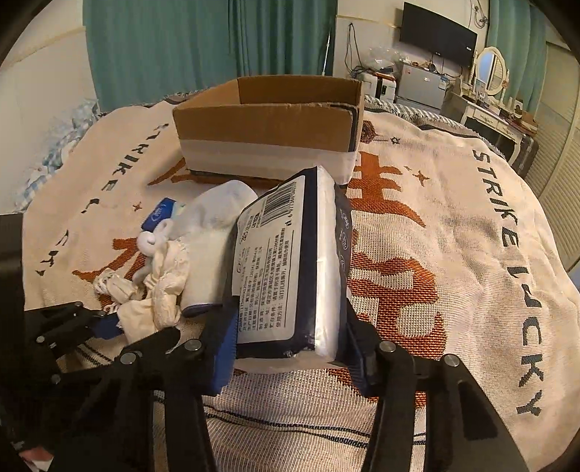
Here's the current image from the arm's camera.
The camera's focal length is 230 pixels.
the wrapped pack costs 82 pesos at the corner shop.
Estimate depth: the surface at (403,326). Give it in metres.
roughly 0.149 m
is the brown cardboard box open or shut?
it's open at the top.
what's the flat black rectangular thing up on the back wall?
a tv screen
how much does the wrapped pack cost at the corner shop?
82 pesos
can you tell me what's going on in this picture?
a black gripper is holding a dark blue and white plastic-wrapped pack over a bed with a patterned cream cover, with a cardboard box and some other small items lying on it.
